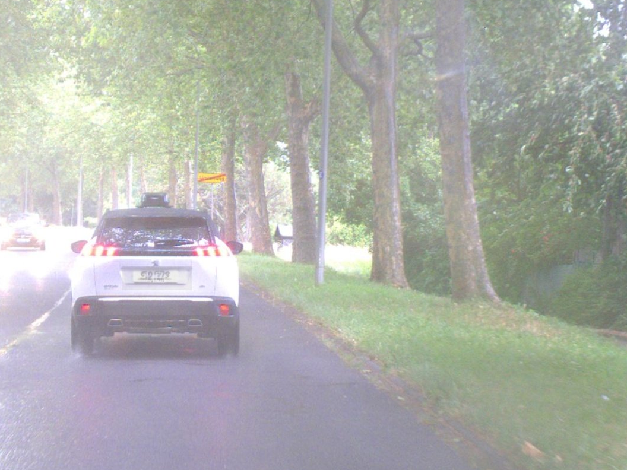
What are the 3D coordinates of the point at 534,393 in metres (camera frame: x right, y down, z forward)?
(1.61, 1.15, 14.88)

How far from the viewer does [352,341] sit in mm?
22728

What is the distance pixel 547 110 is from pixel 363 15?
6.47 m

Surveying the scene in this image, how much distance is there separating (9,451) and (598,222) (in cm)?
3526

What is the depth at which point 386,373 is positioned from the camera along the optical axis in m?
18.5

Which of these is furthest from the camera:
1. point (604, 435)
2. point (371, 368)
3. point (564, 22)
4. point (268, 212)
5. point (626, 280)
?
point (268, 212)

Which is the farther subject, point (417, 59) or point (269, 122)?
point (269, 122)

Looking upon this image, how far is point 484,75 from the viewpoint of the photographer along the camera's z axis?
121ft

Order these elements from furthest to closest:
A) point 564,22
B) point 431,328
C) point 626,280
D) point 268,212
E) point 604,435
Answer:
point 268,212 → point 626,280 → point 564,22 → point 431,328 → point 604,435

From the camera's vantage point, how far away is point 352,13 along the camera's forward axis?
41842 mm

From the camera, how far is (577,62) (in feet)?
125

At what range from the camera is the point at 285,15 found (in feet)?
155

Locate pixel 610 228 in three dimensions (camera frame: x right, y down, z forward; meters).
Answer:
(6.92, -0.14, 47.62)

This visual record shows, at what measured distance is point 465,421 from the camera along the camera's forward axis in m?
14.4

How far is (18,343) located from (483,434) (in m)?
9.62

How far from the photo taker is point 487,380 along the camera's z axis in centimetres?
1593

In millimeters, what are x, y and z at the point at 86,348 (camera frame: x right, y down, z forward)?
(-2263, 1127, 20270)

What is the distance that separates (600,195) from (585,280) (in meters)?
2.75

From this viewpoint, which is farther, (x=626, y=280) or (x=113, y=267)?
(x=626, y=280)

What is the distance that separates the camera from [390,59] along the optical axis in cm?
4213

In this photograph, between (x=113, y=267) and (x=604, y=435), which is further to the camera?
(x=113, y=267)

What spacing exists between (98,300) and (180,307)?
82 centimetres

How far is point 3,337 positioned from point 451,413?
945 centimetres
